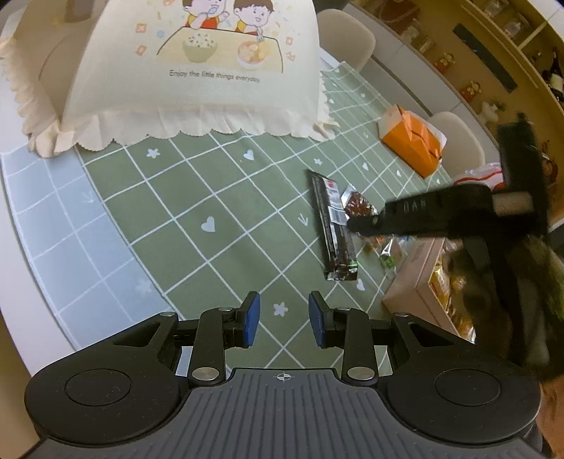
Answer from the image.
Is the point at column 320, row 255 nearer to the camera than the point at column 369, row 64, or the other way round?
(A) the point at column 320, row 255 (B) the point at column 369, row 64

(A) the point at column 320, row 255

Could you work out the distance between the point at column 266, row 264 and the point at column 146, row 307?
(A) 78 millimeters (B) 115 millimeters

(B) 115 millimeters

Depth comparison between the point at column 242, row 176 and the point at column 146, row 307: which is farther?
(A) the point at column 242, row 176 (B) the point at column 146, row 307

(A) the point at column 242, row 176

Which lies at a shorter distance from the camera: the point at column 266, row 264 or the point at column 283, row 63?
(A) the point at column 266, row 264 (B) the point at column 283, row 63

(A) the point at column 266, row 264

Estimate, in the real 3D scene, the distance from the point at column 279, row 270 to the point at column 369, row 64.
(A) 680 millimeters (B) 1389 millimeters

(B) 1389 millimeters

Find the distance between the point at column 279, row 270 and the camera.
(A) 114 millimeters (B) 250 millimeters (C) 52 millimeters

(B) 250 millimeters

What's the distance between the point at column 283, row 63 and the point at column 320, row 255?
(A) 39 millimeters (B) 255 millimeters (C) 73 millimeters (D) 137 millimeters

(B) 255 millimeters

